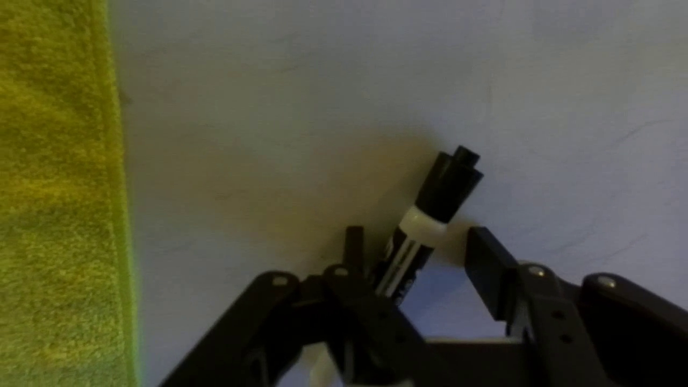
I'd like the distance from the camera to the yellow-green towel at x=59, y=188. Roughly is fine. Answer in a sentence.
It's about 16 centimeters away.
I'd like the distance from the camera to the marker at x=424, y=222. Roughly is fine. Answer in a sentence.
It's about 15 centimeters away.
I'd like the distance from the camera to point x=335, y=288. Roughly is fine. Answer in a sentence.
It's about 12 centimeters away.
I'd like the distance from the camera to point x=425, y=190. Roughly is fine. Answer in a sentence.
It's about 15 centimeters away.
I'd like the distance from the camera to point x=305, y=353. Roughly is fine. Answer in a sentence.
It's about 18 centimeters away.
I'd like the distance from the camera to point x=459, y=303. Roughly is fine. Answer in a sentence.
It's about 18 centimeters away.
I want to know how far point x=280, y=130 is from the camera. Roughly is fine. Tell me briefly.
Maybe 15 centimeters.
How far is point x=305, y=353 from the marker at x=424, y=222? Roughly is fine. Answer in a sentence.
It's about 9 centimeters.
